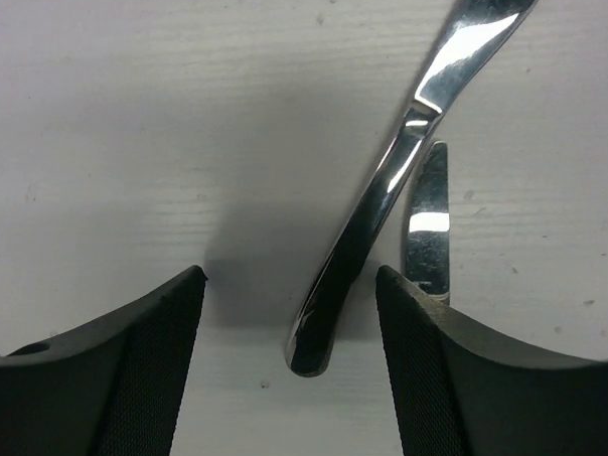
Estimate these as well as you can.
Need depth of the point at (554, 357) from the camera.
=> 67mm.
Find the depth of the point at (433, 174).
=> 137mm.
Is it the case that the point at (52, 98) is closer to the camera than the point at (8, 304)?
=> Yes.
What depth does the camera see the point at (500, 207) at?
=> 140mm.
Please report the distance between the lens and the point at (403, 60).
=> 127mm.
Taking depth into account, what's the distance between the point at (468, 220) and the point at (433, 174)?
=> 23mm.
